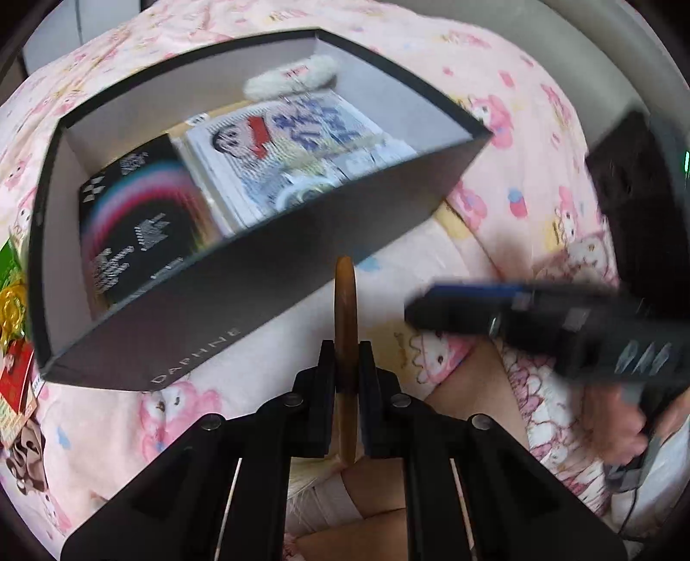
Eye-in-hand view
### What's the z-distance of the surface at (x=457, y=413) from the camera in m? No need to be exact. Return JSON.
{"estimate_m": 0.18}

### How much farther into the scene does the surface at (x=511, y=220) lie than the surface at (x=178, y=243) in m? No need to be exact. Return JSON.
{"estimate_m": 0.10}

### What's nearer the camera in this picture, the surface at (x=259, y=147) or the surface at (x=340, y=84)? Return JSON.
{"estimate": "surface at (x=259, y=147)"}

